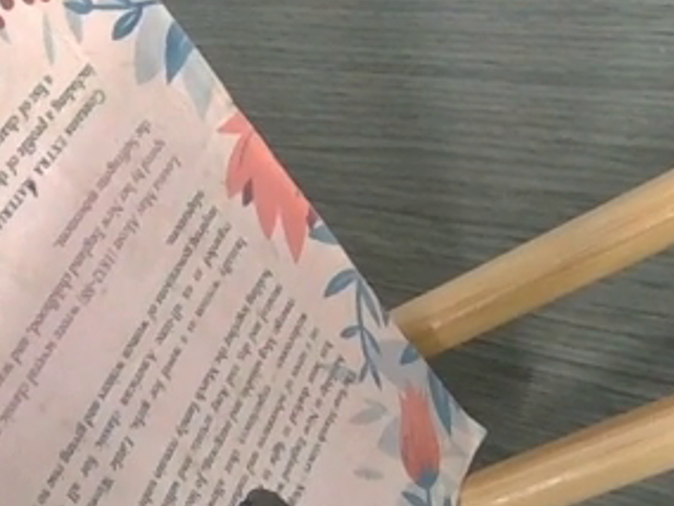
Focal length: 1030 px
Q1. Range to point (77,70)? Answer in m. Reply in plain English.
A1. I'd estimate 0.187 m.

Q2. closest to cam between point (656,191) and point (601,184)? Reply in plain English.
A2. Point (656,191) sits closer.

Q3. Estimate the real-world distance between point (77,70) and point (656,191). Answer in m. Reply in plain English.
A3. About 0.134 m apart.

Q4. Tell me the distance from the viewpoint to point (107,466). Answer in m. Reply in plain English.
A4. Estimated at 0.174 m.

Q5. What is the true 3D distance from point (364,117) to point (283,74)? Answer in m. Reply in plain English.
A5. Best guess: 0.032 m.

